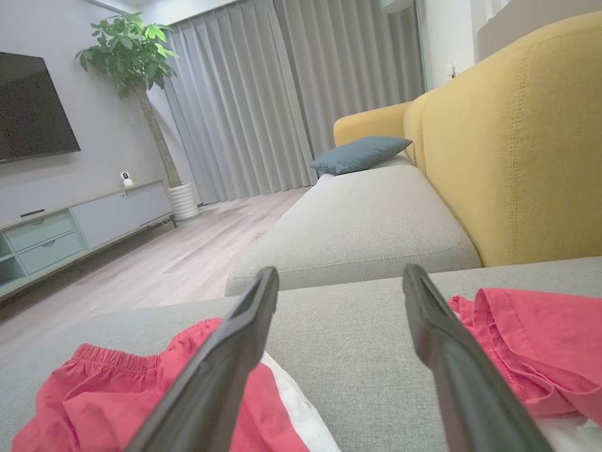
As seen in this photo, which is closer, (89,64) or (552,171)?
(552,171)

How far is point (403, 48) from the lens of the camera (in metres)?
3.279

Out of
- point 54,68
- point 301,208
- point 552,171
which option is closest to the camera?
point 552,171

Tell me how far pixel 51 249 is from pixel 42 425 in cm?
239.1

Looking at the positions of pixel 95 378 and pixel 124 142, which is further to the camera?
pixel 124 142

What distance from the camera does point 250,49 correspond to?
368.4cm

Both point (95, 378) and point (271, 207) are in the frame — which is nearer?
point (95, 378)

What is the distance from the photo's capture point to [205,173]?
4270 mm

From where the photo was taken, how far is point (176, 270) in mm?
1950

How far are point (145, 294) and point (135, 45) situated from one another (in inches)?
105.17

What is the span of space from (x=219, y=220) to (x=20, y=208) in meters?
1.426

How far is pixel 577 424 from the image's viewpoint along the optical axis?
14.8cm

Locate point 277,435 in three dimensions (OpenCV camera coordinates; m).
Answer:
(-0.015, 0.131, 0.185)

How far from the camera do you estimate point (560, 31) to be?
0.405m

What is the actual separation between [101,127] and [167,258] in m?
1.695

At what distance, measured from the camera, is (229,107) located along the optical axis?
3.944 metres

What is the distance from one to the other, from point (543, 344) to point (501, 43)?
144.7cm

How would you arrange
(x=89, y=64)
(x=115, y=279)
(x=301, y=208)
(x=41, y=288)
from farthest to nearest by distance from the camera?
1. (x=89, y=64)
2. (x=41, y=288)
3. (x=115, y=279)
4. (x=301, y=208)

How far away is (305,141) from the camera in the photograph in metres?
3.822

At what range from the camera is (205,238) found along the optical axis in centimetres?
254.5

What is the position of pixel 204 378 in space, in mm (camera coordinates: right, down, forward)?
(-21, 33, 67)

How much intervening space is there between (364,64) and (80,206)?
297.0 cm

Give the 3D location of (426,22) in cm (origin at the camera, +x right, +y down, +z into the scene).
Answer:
(110.8, -180.1, 273.6)
